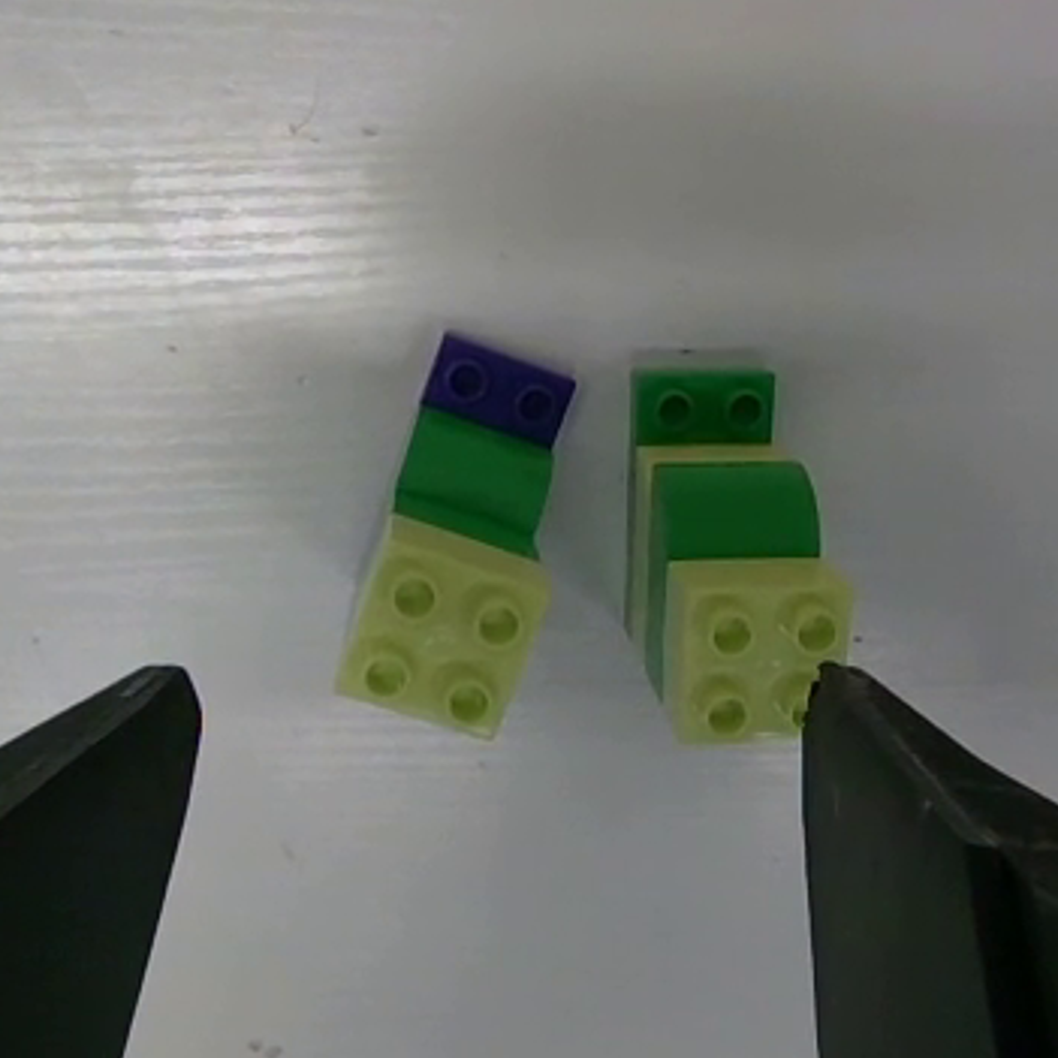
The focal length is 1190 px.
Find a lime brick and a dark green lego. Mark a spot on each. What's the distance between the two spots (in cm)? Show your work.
Lime brick: at (453, 604), depth ~ 21.5 cm
Dark green lego: at (474, 480), depth ~ 25.2 cm
Gap in the image plane ~ 2.5 cm
Depth gap = 25.2 - 21.5 = 3.7 cm
Total distance = sqrt(gap in the image plane**2 + depth gap**2) = sqrt(2.5**2 + 3.7**2) = 4.5 cm
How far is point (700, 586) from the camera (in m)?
0.219
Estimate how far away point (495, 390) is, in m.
0.263
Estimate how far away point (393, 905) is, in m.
0.306
